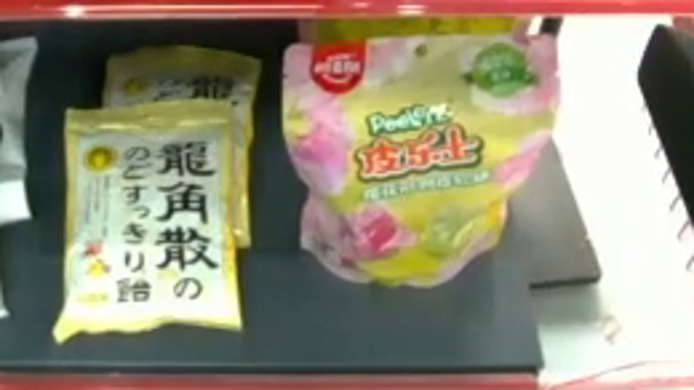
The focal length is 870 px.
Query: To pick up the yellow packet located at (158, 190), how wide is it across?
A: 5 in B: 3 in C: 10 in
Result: A
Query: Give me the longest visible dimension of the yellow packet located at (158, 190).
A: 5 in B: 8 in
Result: B
